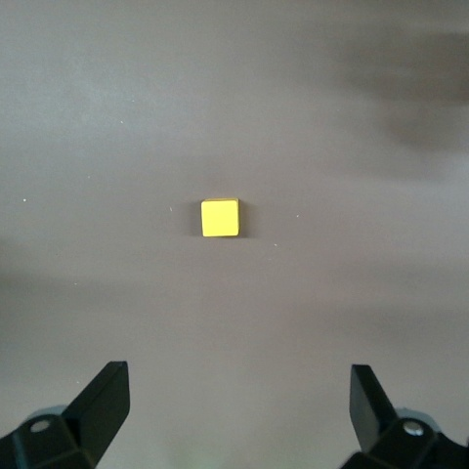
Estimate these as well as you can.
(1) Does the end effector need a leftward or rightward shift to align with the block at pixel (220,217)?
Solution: left
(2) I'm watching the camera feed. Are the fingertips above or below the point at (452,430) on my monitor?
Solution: above
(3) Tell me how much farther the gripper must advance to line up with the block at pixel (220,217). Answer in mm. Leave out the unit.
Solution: 372
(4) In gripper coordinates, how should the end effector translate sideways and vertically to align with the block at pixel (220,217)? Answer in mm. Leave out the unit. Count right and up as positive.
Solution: -52, 43
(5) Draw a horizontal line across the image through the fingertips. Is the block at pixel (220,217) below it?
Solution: no
